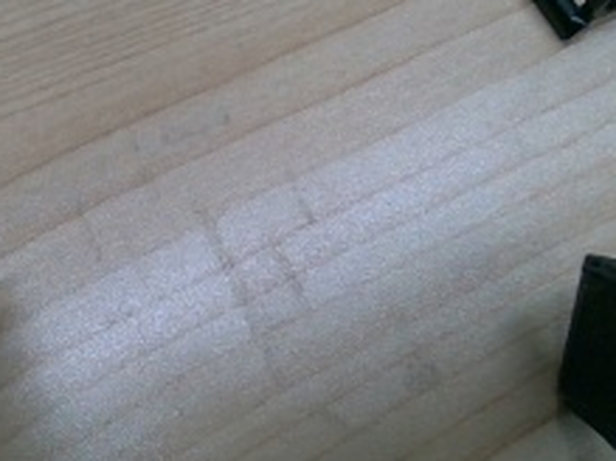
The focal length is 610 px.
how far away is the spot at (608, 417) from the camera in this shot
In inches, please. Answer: It's about 3.4 in away.
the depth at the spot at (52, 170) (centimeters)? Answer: Somewhere near 10.4 cm.
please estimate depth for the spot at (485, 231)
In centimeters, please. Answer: Close to 11.2 cm.
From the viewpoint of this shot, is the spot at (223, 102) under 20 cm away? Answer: Yes
